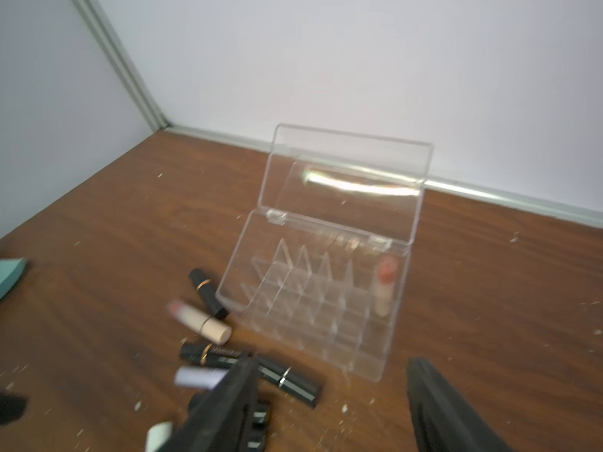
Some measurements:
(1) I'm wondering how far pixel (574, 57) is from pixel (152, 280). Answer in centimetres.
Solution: Approx. 58.7 cm.
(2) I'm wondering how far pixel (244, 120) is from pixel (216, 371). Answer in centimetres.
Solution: Approx. 45.5 cm.
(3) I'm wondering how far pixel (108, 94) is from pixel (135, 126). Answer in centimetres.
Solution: Approx. 7.9 cm.
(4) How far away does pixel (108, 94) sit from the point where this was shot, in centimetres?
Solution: Approx. 60.9 cm.
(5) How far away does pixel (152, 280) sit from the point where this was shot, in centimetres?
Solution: Approx. 39.8 cm.
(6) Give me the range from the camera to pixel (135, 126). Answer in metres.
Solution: Approx. 0.672 m.
